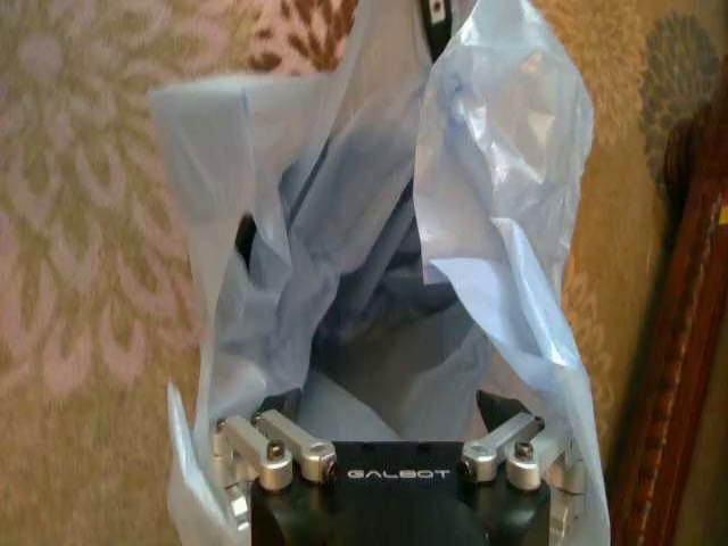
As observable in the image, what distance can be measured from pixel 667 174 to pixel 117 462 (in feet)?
3.53

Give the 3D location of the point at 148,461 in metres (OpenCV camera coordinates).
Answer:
(-0.262, 0.161, 0.440)

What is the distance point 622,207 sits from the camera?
2.504 ft

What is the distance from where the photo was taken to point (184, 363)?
0.46 metres

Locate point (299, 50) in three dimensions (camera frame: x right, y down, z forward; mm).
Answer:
(-94, -241, 515)

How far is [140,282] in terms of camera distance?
1.433 feet

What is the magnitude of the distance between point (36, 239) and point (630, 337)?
0.96m

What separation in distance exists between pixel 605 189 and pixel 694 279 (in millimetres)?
195

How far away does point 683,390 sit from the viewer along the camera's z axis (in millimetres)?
584

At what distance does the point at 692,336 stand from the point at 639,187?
286 millimetres

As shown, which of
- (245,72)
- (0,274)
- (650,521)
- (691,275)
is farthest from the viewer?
(691,275)

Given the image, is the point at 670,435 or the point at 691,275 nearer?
the point at 670,435

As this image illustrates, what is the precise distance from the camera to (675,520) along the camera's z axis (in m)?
0.54

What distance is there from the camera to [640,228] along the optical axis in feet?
2.56

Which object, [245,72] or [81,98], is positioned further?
[245,72]

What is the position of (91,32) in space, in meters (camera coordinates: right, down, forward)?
(-0.316, -0.214, 0.421)

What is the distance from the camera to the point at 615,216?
753 mm

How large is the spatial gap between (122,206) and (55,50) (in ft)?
0.47

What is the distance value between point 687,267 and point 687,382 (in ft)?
0.56

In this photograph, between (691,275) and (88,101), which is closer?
(88,101)

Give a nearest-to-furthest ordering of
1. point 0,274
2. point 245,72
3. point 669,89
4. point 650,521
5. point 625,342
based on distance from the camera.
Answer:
1. point 0,274
2. point 245,72
3. point 650,521
4. point 625,342
5. point 669,89

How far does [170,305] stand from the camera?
44.9cm

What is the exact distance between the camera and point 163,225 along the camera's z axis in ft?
1.46
